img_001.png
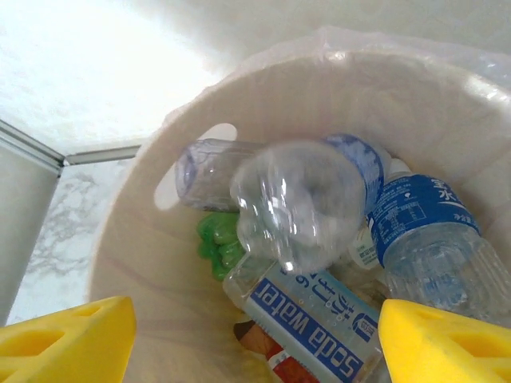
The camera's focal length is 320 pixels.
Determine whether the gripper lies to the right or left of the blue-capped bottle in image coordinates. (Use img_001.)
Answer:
left
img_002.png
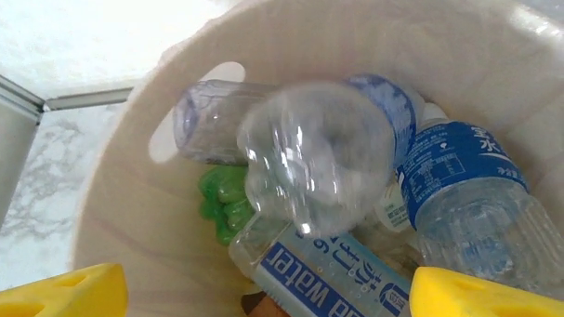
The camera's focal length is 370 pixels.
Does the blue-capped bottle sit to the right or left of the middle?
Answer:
right
